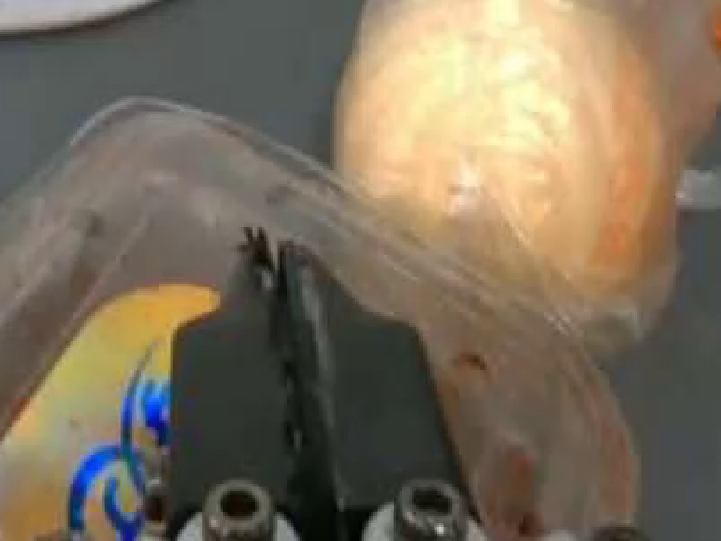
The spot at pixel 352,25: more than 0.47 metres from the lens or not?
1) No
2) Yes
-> 1
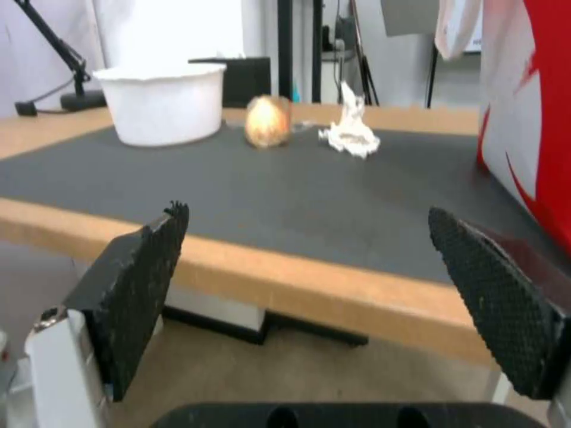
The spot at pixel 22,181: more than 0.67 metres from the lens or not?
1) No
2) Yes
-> 1
